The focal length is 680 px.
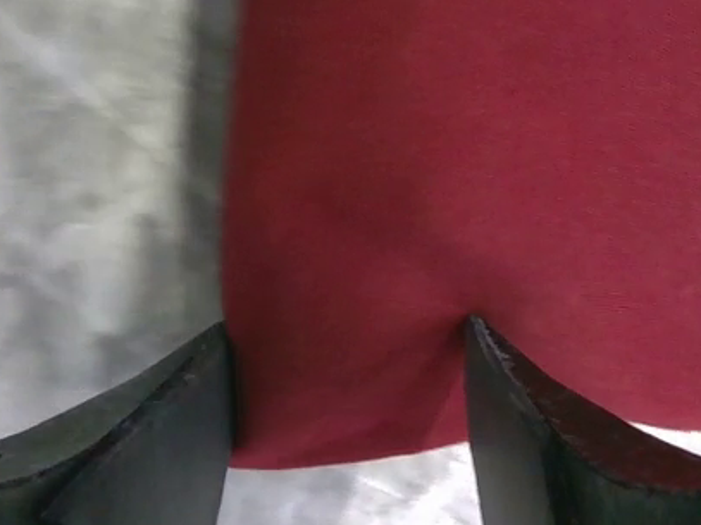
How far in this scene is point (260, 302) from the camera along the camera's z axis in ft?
0.473

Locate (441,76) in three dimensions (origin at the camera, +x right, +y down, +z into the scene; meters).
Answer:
(0.018, -0.038, 0.136)

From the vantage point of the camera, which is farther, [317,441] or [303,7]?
[317,441]

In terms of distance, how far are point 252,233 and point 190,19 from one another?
4.3 cm

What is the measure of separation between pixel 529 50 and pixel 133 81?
0.260ft

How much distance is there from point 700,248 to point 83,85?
14.8 centimetres

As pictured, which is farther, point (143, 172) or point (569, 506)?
point (143, 172)

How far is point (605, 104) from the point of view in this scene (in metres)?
0.148

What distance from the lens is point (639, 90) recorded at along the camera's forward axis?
14.9 centimetres

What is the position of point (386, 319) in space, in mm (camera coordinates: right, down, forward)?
(8, 12, 150)

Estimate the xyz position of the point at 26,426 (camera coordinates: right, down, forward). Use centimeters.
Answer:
(-6.8, 3.4, 14.5)

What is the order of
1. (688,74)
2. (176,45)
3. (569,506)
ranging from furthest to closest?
(688,74) > (176,45) > (569,506)

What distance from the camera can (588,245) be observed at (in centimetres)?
16.0

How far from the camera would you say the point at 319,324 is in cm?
14.6

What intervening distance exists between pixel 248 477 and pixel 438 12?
117 mm

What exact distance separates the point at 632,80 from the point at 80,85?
4.53 inches

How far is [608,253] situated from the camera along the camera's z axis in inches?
6.37

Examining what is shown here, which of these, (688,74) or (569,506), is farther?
(688,74)

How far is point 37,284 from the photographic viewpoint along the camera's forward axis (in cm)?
13.4

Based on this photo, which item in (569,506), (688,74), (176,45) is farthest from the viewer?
(688,74)

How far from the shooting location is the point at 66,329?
0.140 m

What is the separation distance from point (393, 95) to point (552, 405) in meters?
0.070

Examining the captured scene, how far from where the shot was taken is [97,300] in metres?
0.139
